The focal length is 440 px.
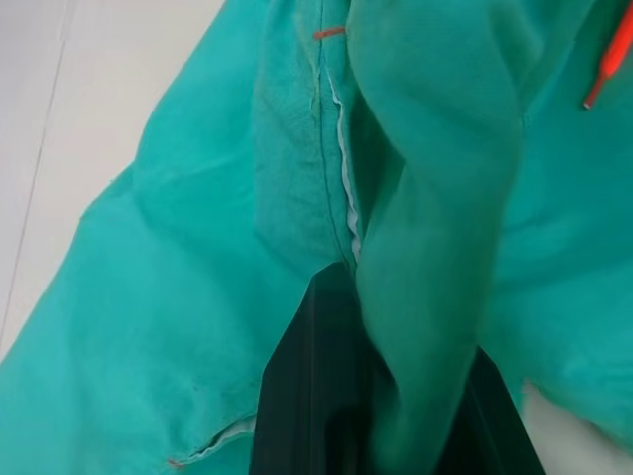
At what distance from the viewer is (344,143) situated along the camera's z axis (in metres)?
0.080

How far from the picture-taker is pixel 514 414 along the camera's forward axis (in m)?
0.061

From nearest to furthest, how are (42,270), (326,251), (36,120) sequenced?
(326,251)
(42,270)
(36,120)

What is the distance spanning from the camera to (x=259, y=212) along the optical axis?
0.353 ft

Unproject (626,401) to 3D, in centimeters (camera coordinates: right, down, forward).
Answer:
(7.7, 4.1, 10.6)

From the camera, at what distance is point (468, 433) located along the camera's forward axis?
0.060 meters

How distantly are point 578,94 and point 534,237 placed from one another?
43mm

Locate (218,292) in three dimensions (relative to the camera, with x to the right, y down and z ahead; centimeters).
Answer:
(-2.4, 1.4, 10.8)

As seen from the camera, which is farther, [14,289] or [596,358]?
[14,289]

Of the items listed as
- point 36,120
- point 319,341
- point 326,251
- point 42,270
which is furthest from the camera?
point 36,120

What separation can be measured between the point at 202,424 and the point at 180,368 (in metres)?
0.014

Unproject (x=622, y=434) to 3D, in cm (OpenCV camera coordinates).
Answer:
(7.8, 5.1, 10.9)

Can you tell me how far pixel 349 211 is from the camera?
0.273 feet

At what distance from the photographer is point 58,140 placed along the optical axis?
24.1cm

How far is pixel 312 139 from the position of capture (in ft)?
0.285

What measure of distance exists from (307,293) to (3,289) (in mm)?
197

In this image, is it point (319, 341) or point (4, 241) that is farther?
point (4, 241)

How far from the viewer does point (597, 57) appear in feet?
0.383

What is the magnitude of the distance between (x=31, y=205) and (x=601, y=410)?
256 millimetres

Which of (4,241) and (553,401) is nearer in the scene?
(553,401)

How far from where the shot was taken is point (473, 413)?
0.061 m

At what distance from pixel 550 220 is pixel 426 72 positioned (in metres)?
0.070

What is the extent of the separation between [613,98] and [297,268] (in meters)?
0.098
